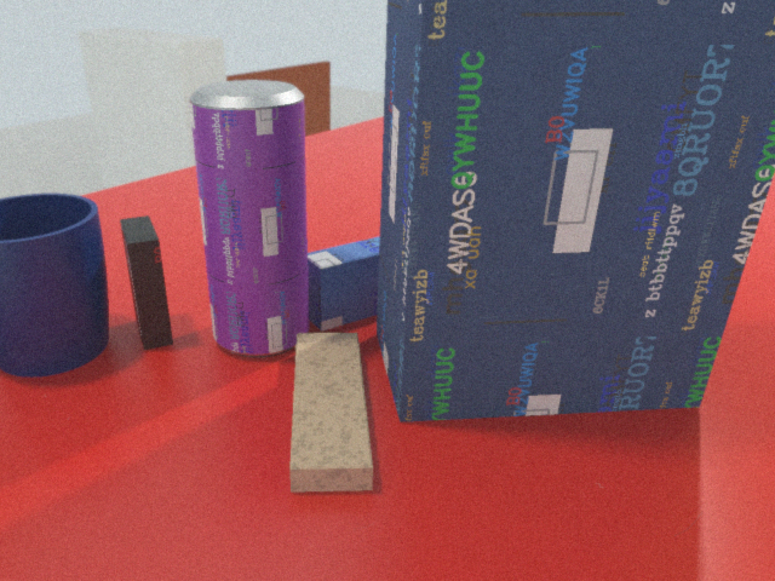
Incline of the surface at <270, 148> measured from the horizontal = 90°
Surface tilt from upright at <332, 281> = 0°
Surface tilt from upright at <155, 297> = 0°
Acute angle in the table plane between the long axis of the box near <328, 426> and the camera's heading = 7°
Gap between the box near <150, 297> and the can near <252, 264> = 0.02 meters
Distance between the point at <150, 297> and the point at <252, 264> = 0.06 meters
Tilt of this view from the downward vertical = 63°
